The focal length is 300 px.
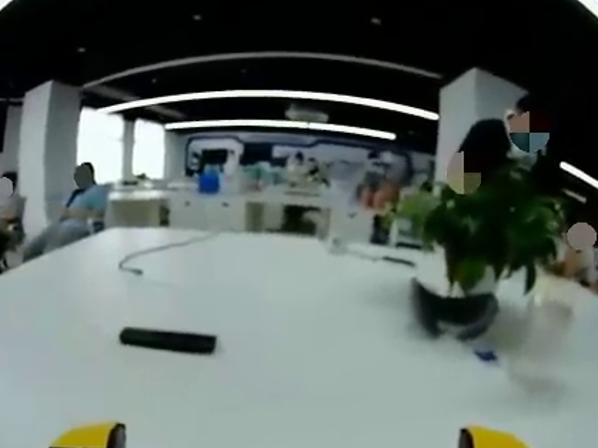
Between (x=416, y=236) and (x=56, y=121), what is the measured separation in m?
4.39

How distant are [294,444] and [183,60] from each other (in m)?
4.34

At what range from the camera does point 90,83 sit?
3.46 metres

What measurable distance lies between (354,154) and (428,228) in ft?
14.50

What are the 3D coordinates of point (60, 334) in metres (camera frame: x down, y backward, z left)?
(0.158, -0.353, 0.389)

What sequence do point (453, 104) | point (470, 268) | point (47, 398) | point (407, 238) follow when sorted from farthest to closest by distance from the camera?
point (453, 104) → point (407, 238) → point (470, 268) → point (47, 398)

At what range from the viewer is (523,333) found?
0.49 m

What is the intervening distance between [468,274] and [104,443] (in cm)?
56.6

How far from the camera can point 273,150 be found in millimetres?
5089

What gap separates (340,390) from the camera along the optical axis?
323 millimetres

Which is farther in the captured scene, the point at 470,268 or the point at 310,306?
the point at 310,306

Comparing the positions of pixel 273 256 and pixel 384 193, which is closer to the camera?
pixel 273 256

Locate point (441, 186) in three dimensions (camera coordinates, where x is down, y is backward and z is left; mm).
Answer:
(-93, -605, -308)

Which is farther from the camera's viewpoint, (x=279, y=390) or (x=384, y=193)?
(x=384, y=193)

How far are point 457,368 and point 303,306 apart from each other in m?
0.31

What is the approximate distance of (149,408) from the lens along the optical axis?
0.823 feet

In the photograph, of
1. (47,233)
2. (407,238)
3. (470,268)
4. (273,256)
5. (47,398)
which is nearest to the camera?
(47,398)

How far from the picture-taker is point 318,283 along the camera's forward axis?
27.33 inches

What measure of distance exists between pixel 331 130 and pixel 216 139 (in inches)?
79.89

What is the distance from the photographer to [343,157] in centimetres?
482.5

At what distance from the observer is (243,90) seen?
177.07 inches

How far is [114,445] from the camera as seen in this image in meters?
0.07

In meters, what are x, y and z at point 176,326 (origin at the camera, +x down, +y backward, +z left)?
(0.159, -0.437, 0.199)
